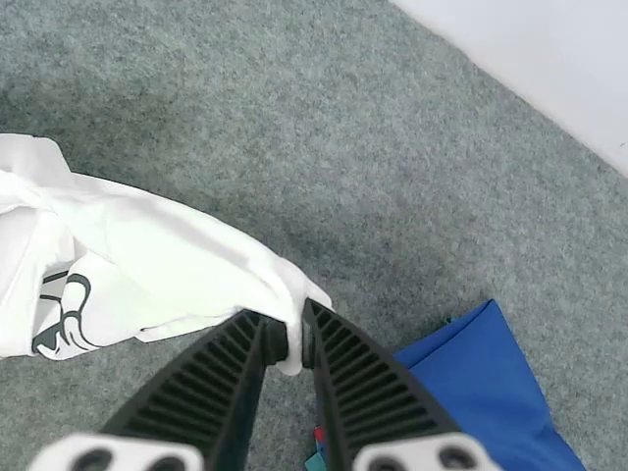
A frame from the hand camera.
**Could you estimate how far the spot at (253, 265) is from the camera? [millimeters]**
140mm

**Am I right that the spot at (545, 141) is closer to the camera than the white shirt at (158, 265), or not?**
no

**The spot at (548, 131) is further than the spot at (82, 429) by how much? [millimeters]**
183mm

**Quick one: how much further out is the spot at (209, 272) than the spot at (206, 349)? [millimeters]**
32mm

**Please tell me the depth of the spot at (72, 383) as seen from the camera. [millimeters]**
284mm

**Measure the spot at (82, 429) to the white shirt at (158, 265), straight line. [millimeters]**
207mm

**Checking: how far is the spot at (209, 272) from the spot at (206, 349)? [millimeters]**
37mm

